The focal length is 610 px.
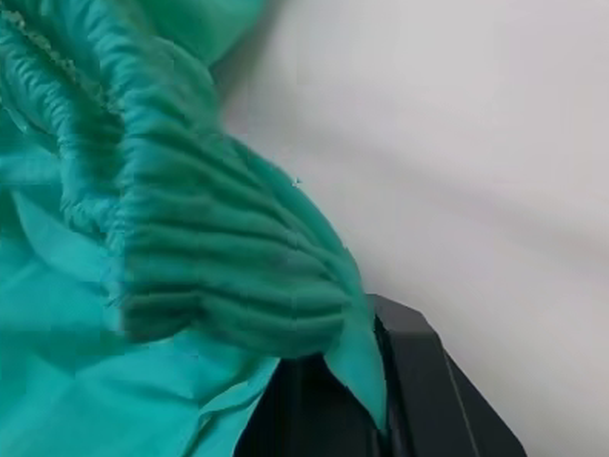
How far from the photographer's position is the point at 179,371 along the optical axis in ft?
0.378

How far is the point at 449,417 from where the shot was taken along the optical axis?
6.3cm

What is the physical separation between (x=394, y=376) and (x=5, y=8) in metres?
0.065

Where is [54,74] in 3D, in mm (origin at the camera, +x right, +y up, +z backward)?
(-29, 18, -71)

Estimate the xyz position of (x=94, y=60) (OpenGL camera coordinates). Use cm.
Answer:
(-2.3, 1.8, -6.7)

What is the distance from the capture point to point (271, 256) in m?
0.068

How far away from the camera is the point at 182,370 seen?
11.5 centimetres

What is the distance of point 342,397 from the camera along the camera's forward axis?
0.211 feet

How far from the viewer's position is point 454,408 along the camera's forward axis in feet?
0.209

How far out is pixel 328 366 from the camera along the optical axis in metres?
0.066

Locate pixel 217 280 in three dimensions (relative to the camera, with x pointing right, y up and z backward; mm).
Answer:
(-9, -6, -64)

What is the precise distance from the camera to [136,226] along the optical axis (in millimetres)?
62

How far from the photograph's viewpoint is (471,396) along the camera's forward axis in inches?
2.57
